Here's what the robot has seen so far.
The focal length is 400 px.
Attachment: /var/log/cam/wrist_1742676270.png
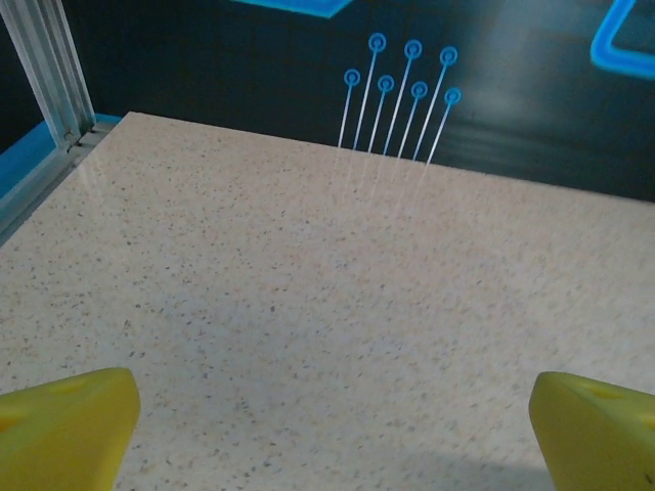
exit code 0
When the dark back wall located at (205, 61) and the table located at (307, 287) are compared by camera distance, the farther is the dark back wall.
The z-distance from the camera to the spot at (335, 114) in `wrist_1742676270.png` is 0.46 m.
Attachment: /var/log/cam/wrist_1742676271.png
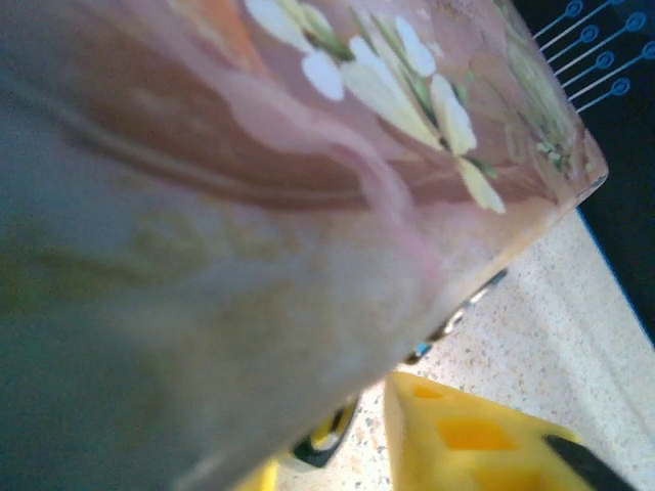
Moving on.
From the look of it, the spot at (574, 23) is 0.48 m from the camera.
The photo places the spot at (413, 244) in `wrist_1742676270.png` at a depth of 0.38 m.
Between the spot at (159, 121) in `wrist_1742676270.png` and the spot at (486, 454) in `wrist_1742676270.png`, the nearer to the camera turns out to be the spot at (486, 454) in `wrist_1742676270.png`.
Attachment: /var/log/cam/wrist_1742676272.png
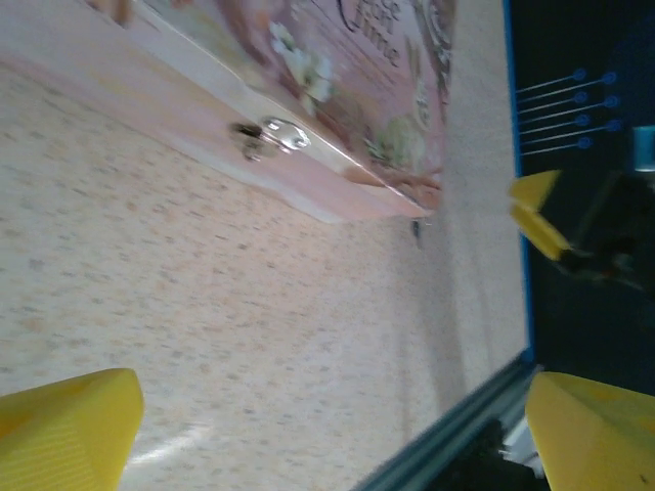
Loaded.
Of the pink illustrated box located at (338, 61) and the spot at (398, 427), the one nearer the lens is the pink illustrated box located at (338, 61).
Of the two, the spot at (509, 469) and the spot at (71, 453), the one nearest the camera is the spot at (71, 453).
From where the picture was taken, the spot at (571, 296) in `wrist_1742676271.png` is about 0.33 m away.
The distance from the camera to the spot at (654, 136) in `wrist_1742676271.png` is 0.45 m.
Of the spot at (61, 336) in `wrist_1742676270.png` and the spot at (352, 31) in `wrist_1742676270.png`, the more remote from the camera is the spot at (352, 31) in `wrist_1742676270.png`.
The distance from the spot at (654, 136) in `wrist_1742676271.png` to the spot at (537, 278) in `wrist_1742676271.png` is 0.31 m.
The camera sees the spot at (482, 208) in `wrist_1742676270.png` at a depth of 0.44 m.
